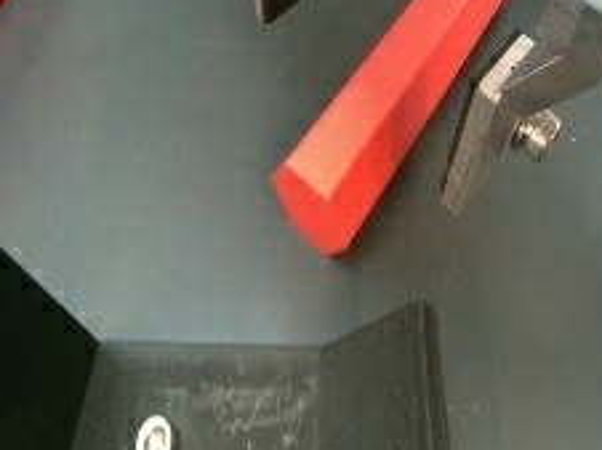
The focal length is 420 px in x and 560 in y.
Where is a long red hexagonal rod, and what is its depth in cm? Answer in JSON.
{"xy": [331, 179], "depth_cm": 13.2}
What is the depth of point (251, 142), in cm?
17.5
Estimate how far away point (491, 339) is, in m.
0.141
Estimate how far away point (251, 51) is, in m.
0.198
